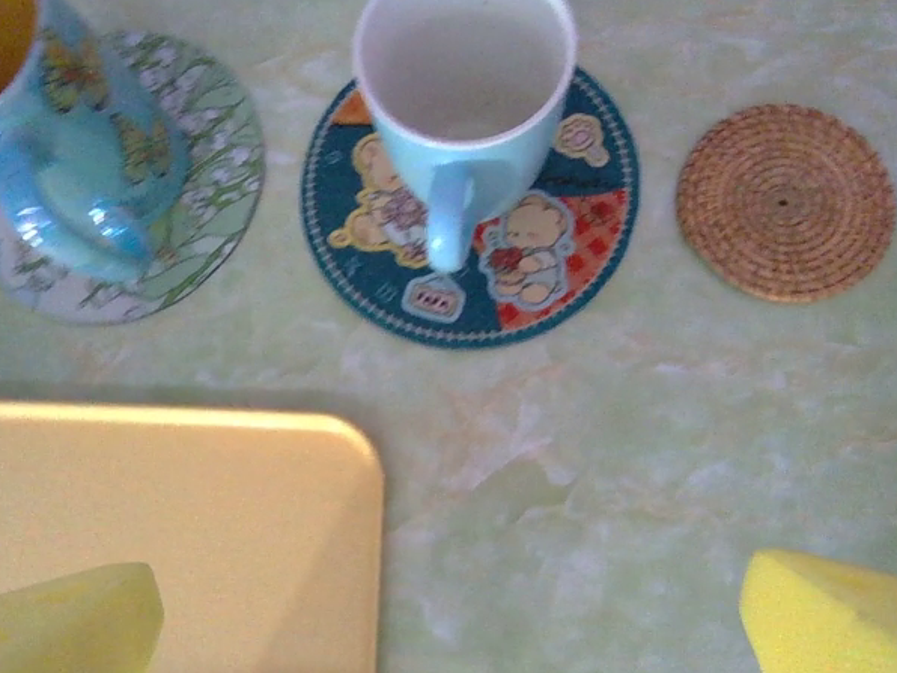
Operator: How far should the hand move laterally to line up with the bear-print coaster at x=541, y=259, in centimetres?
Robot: 5.1 cm right
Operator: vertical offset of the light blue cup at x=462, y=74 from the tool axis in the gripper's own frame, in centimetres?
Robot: 7.7 cm up
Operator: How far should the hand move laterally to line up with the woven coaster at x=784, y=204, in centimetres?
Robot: 17.7 cm right
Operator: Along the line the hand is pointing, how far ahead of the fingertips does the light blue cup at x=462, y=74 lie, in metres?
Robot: About 0.238 m
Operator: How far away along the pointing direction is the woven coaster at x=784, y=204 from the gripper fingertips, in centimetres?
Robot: About 23.6 cm
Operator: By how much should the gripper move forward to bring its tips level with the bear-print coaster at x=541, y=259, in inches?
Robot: About 9.1 in
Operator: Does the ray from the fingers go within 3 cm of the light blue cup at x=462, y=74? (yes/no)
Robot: No
